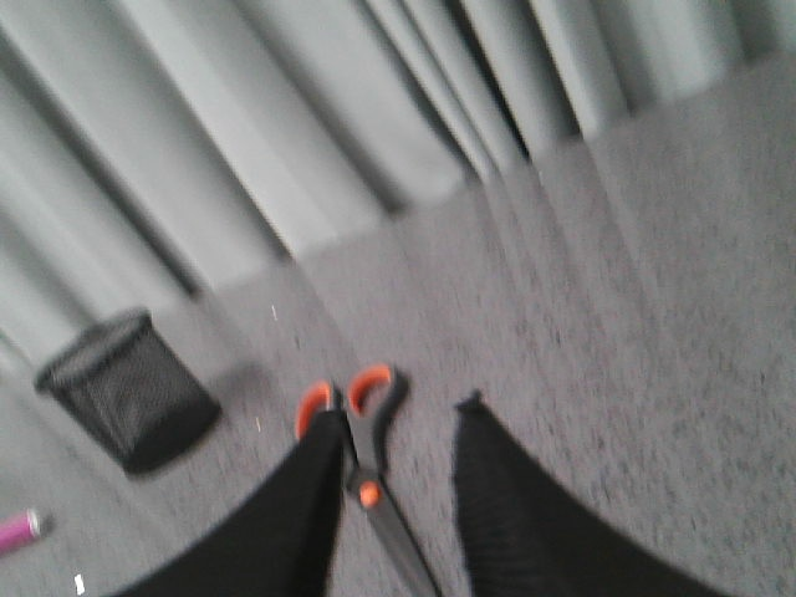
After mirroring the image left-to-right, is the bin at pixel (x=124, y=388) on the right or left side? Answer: Right.
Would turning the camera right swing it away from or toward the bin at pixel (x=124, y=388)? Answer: Away from.
